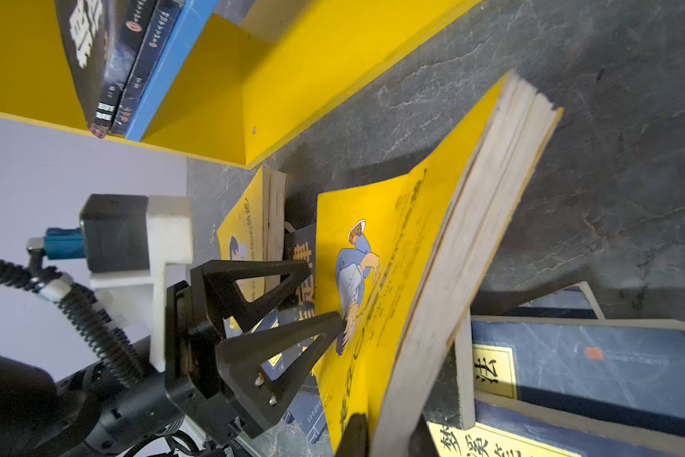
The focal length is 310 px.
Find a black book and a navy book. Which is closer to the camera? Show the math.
Black book: at (104, 16), depth ≈ 23.9 cm
Navy book: at (611, 370), depth ≈ 14.5 cm
Compare the depths: 14.5 < 23.9
Closer to the camera: navy book
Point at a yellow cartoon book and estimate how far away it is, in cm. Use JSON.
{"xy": [251, 230], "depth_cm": 35.9}
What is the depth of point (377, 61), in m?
0.268
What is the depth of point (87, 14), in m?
0.270
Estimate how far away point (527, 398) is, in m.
0.170
